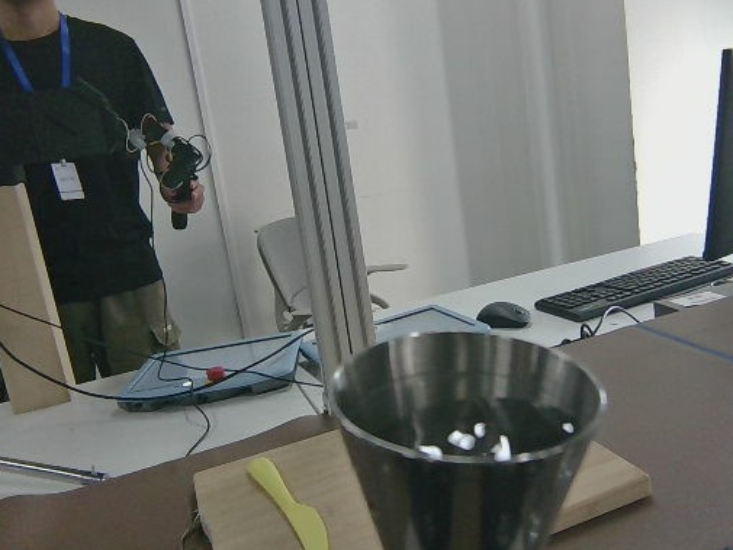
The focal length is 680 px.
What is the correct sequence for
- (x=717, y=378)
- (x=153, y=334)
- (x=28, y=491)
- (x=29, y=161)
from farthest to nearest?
(x=153, y=334) → (x=29, y=161) → (x=28, y=491) → (x=717, y=378)

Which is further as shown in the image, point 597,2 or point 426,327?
point 597,2

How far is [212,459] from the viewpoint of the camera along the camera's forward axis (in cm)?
70.2

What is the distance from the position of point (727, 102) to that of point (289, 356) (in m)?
0.807

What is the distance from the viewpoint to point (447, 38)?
2764 mm

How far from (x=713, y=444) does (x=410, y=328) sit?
0.721m

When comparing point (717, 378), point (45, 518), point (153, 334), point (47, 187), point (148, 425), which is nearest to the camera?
point (45, 518)

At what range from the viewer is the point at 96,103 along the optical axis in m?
1.186

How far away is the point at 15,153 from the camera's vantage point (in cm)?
115.7

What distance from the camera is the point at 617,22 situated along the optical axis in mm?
2286

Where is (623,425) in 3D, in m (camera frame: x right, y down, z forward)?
(0.243, 0.143, 0.631)

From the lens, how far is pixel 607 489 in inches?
20.06

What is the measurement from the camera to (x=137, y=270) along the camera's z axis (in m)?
1.664

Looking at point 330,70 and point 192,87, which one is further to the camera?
point 192,87

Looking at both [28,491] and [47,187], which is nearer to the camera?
[28,491]

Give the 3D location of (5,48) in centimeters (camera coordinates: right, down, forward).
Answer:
(-83.5, -52.5, 159.5)

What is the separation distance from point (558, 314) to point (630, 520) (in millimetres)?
820

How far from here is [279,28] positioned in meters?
0.654

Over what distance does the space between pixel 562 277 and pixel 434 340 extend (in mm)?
1371

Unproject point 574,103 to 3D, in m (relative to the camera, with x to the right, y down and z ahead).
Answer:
(0.806, -0.666, 2.566)

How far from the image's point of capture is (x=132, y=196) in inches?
66.66

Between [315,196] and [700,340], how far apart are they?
19.61 inches

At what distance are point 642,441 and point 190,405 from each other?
0.763m
